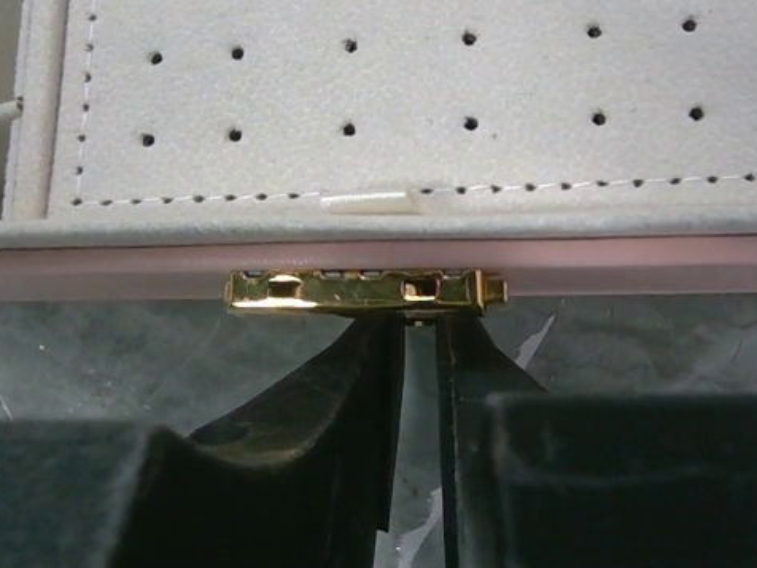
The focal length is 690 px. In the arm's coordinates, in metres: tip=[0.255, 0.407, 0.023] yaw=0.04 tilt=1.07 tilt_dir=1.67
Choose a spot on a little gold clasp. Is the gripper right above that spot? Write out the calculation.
Little gold clasp: pixel (364, 290)
Going straight down, the gripper lands at: (420, 312)
Gap right in the image ≈ 0.002 m
Gap up in the image ≈ -0.001 m
Image right, in the arm's axes = (cos(yaw), sin(yaw)) = (cos(0.04), sin(0.04)) = (0.999, 0.040)
Image up, in the arm's axes = (-sin(yaw), cos(yaw)) = (-0.040, 0.999)
Move = gap right × image right + gap up × image up = 0.002 × (0.999, 0.040) + (-0.001) × (-0.040, 0.999) = (0.002, -0.001) m
Goal = tip + move = (0.255, 0.407) + (0.002, -0.001) = (0.257, 0.406) m
Distance to move = √(0.002² + (-0.001)²) = 0.002 m
Lined up (within 0.02 m)? 0.002 < 0.02, so yes
